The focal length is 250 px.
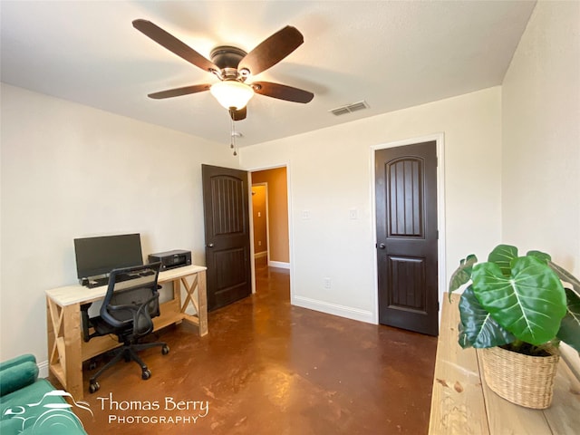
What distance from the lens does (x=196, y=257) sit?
337 centimetres

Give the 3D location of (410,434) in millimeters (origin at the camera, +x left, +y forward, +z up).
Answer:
(-719, 1473, -1291)

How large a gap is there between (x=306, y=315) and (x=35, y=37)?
335 centimetres

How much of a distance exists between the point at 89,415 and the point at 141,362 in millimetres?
449

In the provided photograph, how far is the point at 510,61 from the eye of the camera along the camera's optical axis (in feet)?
5.78

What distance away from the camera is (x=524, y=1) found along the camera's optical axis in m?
1.25

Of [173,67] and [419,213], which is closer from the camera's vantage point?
[173,67]

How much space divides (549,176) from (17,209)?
350 centimetres

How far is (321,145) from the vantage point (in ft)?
10.5

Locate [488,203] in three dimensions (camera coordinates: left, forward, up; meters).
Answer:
(-1.81, 2.25, 0.13)

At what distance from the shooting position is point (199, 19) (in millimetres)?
1337

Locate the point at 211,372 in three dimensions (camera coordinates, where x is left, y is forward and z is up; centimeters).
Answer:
(67, 210, -132)

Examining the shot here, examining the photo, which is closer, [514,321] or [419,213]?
[514,321]

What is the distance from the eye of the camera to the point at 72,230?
229 centimetres

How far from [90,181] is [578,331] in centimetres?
327

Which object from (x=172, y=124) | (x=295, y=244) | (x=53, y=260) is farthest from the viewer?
(x=295, y=244)

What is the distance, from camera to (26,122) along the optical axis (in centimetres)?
204

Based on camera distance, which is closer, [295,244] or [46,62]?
[46,62]

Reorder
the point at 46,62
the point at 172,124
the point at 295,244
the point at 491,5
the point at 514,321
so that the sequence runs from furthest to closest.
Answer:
the point at 295,244, the point at 172,124, the point at 46,62, the point at 491,5, the point at 514,321

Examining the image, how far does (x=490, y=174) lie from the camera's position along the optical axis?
223 centimetres

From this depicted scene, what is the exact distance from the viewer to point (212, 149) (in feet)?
11.8

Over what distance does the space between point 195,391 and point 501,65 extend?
3.35 m

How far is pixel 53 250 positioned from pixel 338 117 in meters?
3.05
